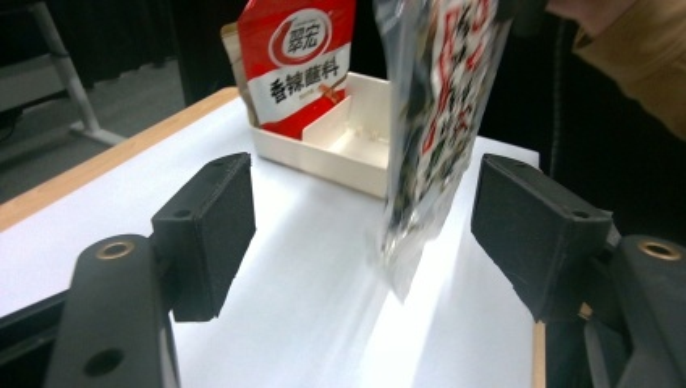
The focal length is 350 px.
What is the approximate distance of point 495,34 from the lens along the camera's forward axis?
228 mm

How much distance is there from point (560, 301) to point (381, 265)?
0.899 feet

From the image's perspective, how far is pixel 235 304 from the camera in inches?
12.01

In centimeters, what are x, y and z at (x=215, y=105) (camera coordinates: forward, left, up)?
(62.6, 22.7, 15.8)

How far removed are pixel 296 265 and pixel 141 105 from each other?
1991mm

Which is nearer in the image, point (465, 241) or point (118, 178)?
point (465, 241)

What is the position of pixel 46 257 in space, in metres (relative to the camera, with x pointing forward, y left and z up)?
(0.331, 0.282, -0.061)

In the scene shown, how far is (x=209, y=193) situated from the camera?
0.08m

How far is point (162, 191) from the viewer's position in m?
0.42

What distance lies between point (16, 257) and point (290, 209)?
26.3 cm

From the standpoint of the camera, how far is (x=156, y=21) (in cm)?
224.2

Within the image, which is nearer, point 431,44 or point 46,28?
point 431,44

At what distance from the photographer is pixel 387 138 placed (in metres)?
0.52

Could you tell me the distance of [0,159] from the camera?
4.931ft

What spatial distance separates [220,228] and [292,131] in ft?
1.25

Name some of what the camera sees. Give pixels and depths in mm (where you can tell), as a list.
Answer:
- red pouch (303, 65): 430 mm
- white divided box (340, 152)

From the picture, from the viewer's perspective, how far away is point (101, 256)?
6.8 cm

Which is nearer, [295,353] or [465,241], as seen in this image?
[295,353]
